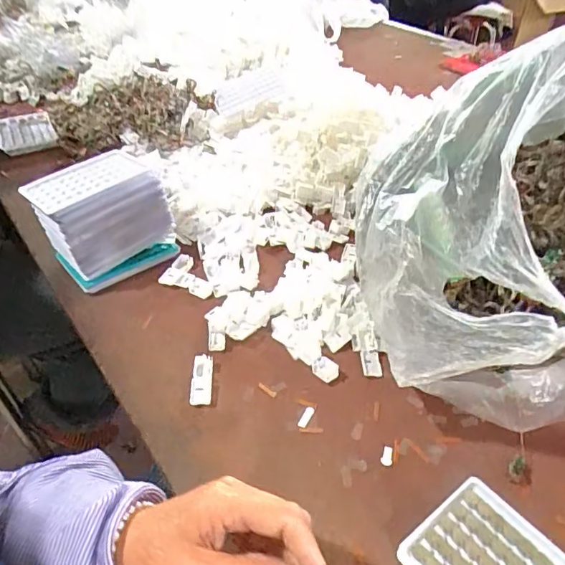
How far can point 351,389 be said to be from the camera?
1.629 ft

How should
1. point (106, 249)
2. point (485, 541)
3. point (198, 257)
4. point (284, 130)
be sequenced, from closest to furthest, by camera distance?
point (485, 541) < point (106, 249) < point (198, 257) < point (284, 130)

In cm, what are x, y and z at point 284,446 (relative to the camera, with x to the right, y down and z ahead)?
(0.2, 14.9, 45.0)

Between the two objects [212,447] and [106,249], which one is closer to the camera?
[212,447]

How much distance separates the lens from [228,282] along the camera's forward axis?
1.995 ft

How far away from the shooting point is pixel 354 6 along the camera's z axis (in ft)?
5.281

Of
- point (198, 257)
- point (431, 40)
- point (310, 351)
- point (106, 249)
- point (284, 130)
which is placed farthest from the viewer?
point (431, 40)

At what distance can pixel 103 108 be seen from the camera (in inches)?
36.27

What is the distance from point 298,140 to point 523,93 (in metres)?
0.396

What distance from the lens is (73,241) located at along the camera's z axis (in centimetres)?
55.8

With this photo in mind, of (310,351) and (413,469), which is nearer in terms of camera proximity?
(413,469)

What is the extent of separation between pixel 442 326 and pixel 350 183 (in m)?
0.410

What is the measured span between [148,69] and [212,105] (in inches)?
7.65

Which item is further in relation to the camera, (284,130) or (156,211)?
(284,130)

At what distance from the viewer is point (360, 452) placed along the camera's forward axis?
0.446 meters

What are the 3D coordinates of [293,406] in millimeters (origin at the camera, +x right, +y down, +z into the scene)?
(11, 120, 476)

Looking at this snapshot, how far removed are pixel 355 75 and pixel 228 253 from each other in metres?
0.747

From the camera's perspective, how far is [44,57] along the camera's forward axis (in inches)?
46.25

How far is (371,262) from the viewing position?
508 mm

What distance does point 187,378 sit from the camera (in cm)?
50.2

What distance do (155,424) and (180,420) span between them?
0.023 meters

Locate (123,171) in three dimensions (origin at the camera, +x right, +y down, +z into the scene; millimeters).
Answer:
(-189, -132, 587)

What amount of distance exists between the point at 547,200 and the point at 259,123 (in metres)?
0.532
